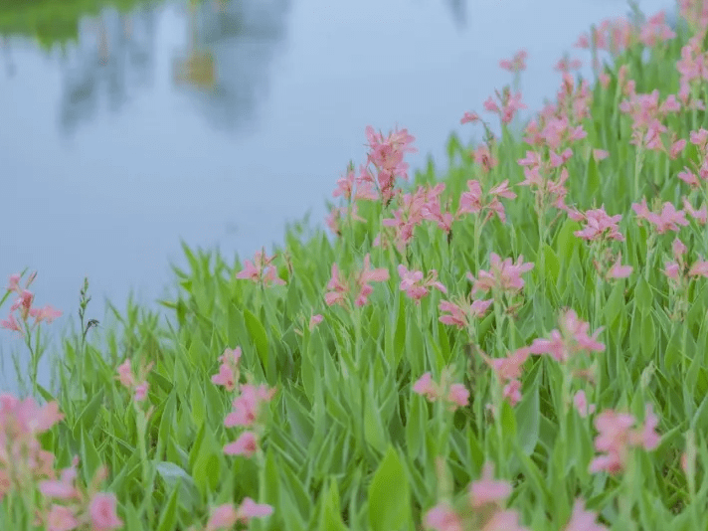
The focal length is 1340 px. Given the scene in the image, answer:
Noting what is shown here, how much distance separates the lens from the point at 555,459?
2.50 meters

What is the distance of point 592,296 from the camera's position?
10.8ft

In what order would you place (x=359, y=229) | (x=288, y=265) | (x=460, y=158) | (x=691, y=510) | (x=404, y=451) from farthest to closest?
(x=460, y=158)
(x=359, y=229)
(x=288, y=265)
(x=404, y=451)
(x=691, y=510)

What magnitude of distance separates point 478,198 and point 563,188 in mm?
379

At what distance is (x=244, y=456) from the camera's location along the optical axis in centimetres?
257

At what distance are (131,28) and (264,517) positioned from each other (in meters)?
8.15

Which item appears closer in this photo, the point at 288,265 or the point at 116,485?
the point at 116,485

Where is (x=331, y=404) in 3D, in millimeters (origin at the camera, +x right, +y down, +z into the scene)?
(-46, 290, 2828)

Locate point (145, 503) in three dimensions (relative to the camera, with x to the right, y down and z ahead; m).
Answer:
(-0.38, 0.44, 2.51)

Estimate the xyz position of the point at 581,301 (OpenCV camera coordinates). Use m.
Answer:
(0.54, 0.09, 3.18)

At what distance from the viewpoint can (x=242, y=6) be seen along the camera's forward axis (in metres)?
11.2

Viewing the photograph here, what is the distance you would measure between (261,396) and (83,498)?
1.08 ft

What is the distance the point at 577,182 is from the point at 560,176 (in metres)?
0.60

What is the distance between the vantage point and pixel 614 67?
5.78m

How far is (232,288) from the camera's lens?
152 inches

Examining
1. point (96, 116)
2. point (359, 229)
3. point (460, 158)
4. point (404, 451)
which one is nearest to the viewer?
point (404, 451)

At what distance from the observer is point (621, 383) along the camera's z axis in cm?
282

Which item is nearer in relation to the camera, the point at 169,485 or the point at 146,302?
the point at 169,485

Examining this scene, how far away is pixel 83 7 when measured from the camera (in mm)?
11023

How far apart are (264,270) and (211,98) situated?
483 cm

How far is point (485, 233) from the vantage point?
12.8 ft

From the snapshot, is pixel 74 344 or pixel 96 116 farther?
pixel 96 116

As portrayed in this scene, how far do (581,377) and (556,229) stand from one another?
59.8 inches
